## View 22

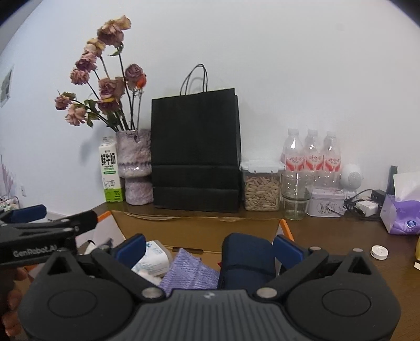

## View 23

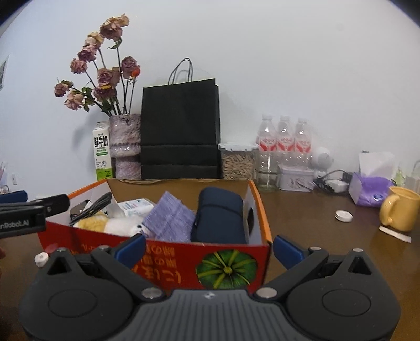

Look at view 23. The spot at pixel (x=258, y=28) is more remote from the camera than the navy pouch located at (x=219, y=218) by 26.2 centimetres.
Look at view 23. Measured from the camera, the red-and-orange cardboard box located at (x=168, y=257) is 17.6 centimetres away.
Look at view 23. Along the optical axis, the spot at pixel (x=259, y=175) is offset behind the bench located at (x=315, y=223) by 20.7 centimetres.
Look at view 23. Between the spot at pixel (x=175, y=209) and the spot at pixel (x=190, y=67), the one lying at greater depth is the spot at pixel (x=190, y=67).
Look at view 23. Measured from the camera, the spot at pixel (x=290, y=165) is 57.0 centimetres away.
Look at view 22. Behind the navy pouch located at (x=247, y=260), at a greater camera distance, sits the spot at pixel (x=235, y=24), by 25.4 centimetres.
